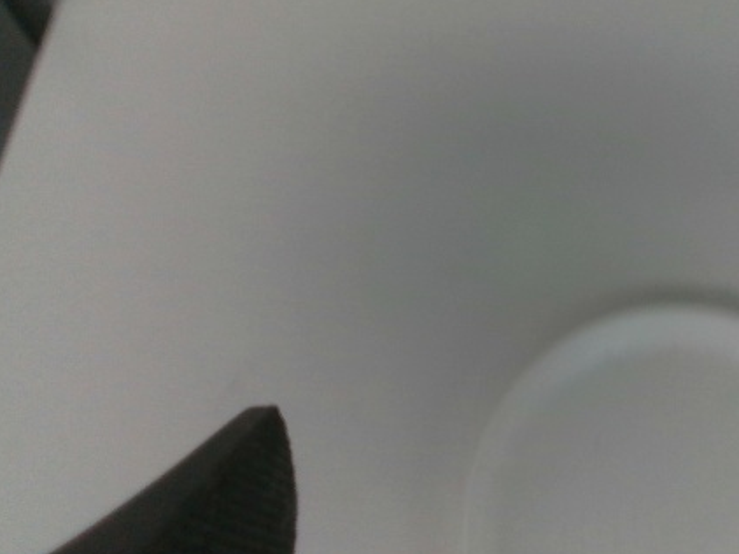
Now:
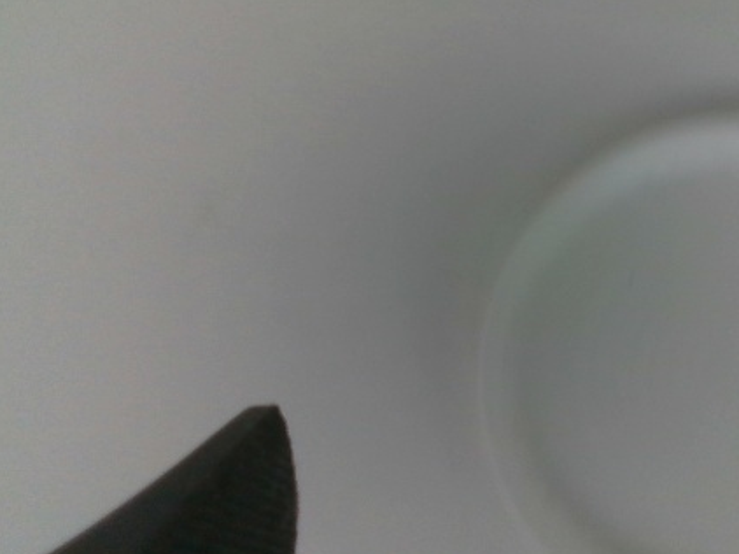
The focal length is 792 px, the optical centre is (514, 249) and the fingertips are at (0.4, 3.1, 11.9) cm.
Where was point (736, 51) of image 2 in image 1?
[675, 254]
